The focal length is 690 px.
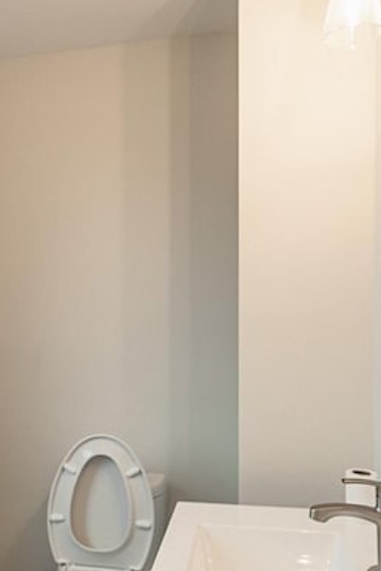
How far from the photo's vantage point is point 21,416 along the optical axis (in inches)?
106

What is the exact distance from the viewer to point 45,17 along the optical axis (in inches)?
94.3

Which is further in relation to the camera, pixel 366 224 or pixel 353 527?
pixel 366 224

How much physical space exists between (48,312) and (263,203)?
1110mm

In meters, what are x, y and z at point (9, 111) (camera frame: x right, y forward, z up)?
(-0.74, 2.74, 0.70)

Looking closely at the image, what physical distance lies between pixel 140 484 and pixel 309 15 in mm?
1530

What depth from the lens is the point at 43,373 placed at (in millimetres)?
2688

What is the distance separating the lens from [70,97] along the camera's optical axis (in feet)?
8.85

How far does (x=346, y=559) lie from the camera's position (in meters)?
1.45

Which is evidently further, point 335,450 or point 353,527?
point 335,450

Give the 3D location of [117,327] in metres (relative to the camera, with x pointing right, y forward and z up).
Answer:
(-0.29, 2.65, -0.16)

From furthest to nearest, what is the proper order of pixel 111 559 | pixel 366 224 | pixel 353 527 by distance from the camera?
pixel 111 559 → pixel 366 224 → pixel 353 527

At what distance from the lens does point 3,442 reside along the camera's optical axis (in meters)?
2.71

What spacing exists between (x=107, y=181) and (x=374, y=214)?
3.75 feet

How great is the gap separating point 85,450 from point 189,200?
3.26 ft

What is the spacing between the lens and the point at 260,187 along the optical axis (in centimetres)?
196

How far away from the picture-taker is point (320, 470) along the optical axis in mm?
1921

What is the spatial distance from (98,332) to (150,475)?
573 mm

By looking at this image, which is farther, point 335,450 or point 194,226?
point 194,226

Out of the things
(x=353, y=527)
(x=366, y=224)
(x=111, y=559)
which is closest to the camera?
(x=353, y=527)

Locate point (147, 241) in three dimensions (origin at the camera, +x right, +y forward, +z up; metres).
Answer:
(-0.17, 2.64, 0.17)

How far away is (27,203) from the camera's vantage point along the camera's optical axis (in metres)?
2.71

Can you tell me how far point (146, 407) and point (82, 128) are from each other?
1115 mm
